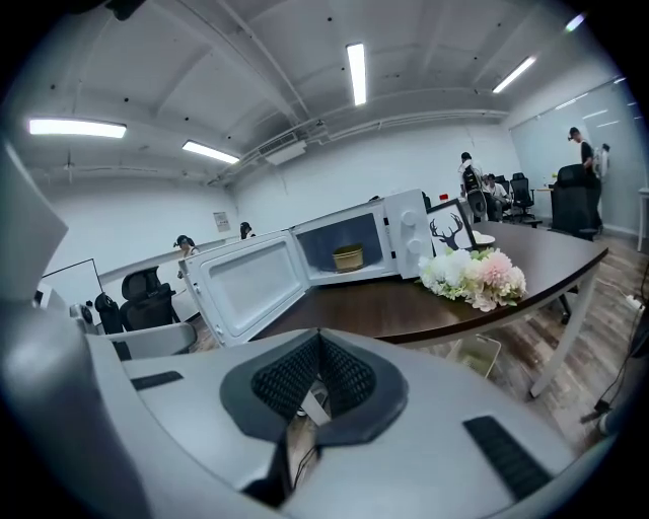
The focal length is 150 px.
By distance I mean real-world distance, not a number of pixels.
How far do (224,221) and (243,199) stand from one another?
36.83 inches

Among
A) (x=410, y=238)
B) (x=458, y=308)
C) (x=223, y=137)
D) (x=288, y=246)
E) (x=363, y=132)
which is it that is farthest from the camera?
(x=363, y=132)

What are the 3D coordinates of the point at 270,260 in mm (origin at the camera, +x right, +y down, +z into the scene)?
(-169, 12, 465)

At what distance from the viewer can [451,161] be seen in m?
2.628

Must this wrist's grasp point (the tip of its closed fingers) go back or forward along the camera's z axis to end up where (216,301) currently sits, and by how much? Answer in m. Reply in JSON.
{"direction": "forward", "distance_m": 0.197}

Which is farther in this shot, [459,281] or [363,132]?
[363,132]

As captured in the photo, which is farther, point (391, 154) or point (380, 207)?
point (391, 154)

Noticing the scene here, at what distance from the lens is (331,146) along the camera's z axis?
328.7cm

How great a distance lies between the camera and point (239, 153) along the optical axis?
3.111 m

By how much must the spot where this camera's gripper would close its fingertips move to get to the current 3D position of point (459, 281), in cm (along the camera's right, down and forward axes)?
(28.5, -0.2, 14.5)

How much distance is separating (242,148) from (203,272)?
4253mm

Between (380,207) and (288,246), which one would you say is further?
(288,246)

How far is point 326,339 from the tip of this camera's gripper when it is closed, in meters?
0.013

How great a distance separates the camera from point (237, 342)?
323 mm

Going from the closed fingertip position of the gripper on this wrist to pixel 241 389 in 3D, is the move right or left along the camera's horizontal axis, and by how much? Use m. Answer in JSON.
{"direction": "left", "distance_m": 0.024}

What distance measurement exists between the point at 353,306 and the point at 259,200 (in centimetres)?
463.7

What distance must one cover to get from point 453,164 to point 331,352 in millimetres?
4540

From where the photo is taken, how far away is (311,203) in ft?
12.543

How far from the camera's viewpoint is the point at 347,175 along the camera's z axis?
3402 mm

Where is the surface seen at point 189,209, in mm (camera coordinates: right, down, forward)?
(-3275, -1143, 2924)

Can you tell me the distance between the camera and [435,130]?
2.518m

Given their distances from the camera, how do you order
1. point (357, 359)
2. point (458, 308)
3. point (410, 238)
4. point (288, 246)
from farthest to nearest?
point (288, 246), point (410, 238), point (458, 308), point (357, 359)

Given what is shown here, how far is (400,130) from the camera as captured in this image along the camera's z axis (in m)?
2.764

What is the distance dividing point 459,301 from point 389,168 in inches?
147.29

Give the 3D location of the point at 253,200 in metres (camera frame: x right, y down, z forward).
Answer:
(-2.140, -1.694, 4.230)

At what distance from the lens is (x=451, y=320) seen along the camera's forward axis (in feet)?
0.755

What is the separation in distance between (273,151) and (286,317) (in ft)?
12.549
